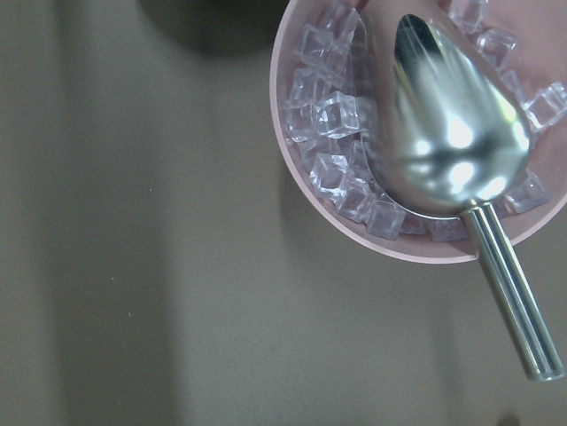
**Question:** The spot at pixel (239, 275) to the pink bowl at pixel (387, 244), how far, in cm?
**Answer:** 13.1 cm

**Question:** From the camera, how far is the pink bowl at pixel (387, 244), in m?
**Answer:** 0.247 m

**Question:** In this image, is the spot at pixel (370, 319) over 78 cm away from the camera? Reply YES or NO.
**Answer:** NO

